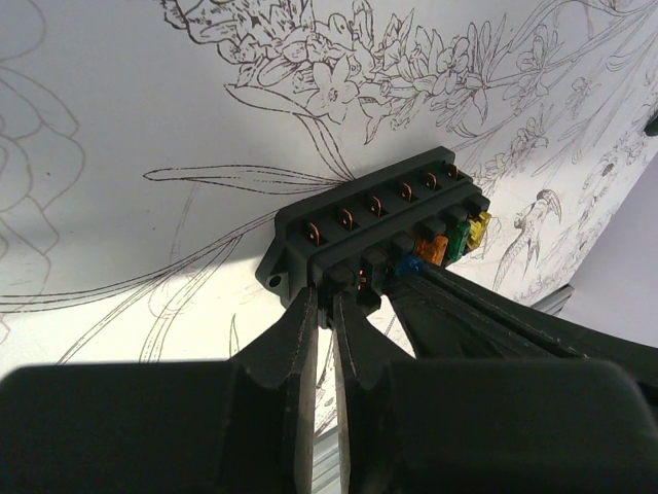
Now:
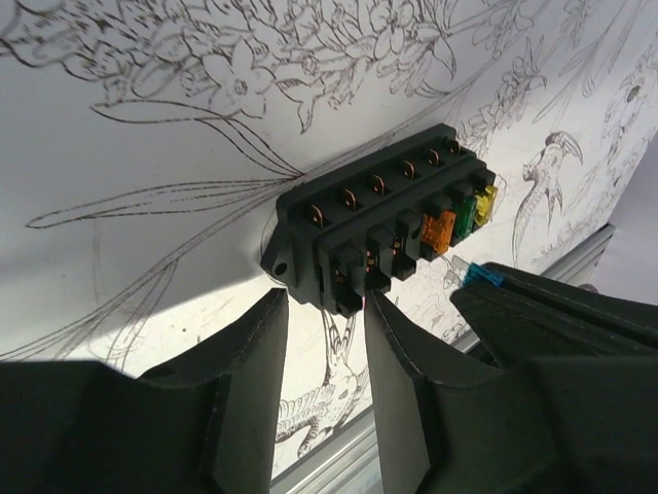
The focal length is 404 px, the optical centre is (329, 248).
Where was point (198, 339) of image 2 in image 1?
[234, 317]
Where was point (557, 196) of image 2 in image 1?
[536, 248]
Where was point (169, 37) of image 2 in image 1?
[296, 42]
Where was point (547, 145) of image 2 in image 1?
[537, 199]
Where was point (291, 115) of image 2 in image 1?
[361, 127]
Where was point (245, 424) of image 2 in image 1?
on the gripper
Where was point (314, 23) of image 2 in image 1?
[397, 55]
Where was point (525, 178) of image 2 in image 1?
[516, 225]
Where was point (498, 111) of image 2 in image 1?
[508, 160]
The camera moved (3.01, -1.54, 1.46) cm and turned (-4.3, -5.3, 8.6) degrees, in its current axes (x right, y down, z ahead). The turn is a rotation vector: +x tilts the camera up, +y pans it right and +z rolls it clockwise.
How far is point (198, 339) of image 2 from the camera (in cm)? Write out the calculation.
Match in image 1: (234, 317)
Lens distortion: small
Corrected for the turn = (234, 317) rotated by (4.3, 5.3, -8.6) degrees = (282, 296)
Shift in x = 282 - 198 = 84 px
Pixels from centre = 282 - 329 = -47 px
Depth = (focal length * move right - pixels from centre * move ahead) / shift = (404 * 3.01 - (-47) * 1.46) / 84 = (1216.04 - (-68.62)) / 84 = 1284.66 / 84 = 15.3 cm
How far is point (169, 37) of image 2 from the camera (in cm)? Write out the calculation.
Match in image 1: (296, 42)
Lens distortion: small
Corrected for the turn = (296, 42) rotated by (4.3, 5.3, -8.6) degrees = (299, 9)
Shift in x = 299 - 169 = 130 px
Pixels from centre = 299 - 329 = -30 px
Depth = (focal length * move right - pixels from centre * move ahead) / shift = (404 * 3.01 - (-30) * 1.46) / 130 = (1216.04 - (-43.8)) / 130 = 1259.84 / 130 = 9.7 cm
